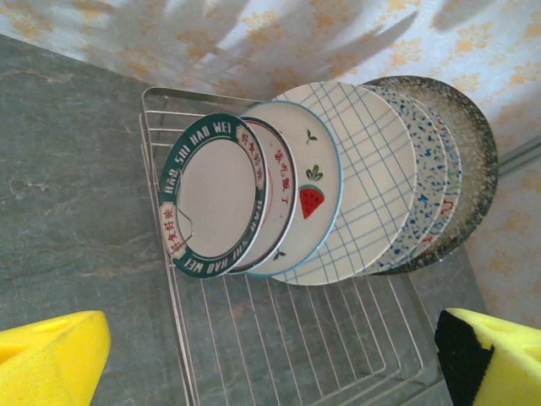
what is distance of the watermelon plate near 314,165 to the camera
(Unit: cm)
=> Approx. 36.0 centimetres
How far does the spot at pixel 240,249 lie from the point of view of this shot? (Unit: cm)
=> Approx. 32.2 centimetres
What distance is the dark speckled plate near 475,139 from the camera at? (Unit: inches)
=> Approx. 15.0 inches
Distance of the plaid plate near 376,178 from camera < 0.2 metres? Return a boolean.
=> False
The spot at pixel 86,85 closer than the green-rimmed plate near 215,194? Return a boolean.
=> False
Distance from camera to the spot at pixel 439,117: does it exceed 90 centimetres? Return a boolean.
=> False
